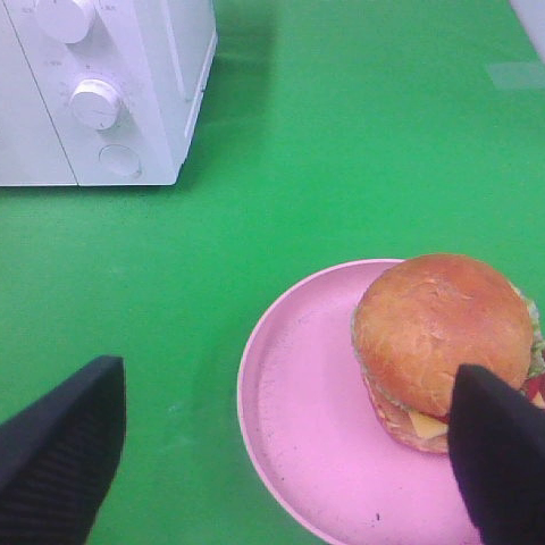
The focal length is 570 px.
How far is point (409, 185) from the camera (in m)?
0.538
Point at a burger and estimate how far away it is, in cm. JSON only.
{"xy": [446, 346], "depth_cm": 30.2}
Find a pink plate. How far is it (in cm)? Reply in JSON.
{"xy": [293, 421], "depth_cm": 36.9}
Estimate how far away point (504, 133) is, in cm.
58.7
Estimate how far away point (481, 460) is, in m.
0.110
